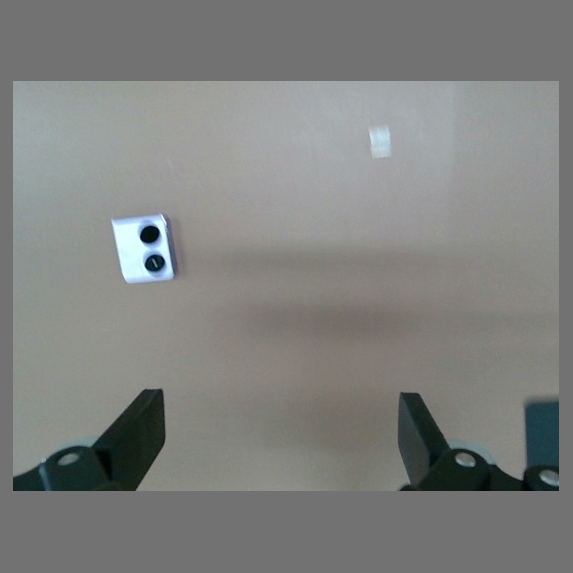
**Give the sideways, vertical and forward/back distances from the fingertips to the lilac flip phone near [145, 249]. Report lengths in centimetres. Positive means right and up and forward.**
-21.2, +3.0, +38.3

